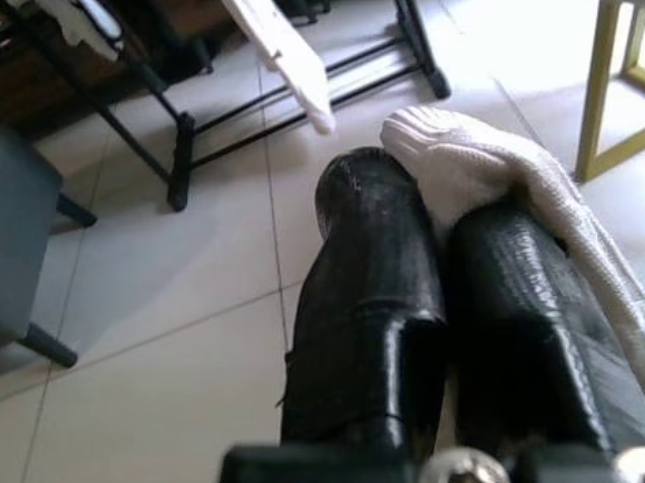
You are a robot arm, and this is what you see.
1. Does the white cloth at pixel column 518, row 180 lie beyond 5 inches of the camera? (yes/no)
no
2. How far would I have to move to get from point column 271, row 231 to point column 513, row 97 in a straight line? I need it in inches.
21.9
3. Which is at less depth: point column 271, row 231 or point column 513, row 167?
point column 513, row 167
4. depth from camera for point column 513, row 97
I need it in inches.
42.3
5. How much distance separates the camera from point column 483, row 90? I need it in inches.
44.3
6. please estimate depth for point column 555, row 465
I need it in inches.
2.5
